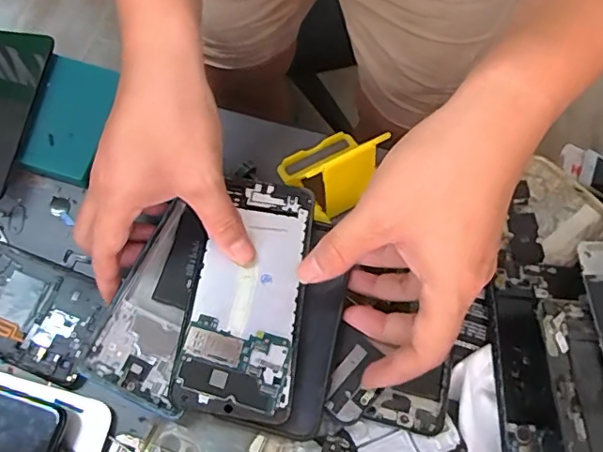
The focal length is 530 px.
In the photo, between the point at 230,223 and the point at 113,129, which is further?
the point at 230,223

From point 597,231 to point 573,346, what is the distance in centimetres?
10.8

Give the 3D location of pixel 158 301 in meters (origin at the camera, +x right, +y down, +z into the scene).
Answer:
(-0.098, 0.052, 0.353)

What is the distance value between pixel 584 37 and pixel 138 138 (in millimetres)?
231

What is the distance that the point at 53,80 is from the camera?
42.6cm

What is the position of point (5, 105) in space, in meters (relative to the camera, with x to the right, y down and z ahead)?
(-0.260, -0.106, 0.440)

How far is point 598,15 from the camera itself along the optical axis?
27.1 centimetres

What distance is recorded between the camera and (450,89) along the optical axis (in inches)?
24.03

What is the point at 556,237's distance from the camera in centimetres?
42.9

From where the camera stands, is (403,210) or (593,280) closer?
(403,210)

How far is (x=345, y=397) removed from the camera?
0.341 meters

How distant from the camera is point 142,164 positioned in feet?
0.970

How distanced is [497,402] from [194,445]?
199mm

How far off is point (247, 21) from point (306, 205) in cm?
34.0

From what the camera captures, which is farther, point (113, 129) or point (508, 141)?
point (113, 129)

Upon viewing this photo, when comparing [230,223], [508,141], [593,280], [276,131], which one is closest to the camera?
[508,141]

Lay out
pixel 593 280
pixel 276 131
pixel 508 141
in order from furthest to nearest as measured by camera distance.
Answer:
pixel 276 131 → pixel 593 280 → pixel 508 141

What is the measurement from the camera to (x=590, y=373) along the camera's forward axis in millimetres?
365

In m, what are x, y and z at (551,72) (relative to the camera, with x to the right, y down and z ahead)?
(0.117, -0.073, 0.265)

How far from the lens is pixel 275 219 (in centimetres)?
37.1

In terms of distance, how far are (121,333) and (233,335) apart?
0.251ft

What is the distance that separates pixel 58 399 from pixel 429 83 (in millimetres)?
492

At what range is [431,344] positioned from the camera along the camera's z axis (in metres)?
0.297
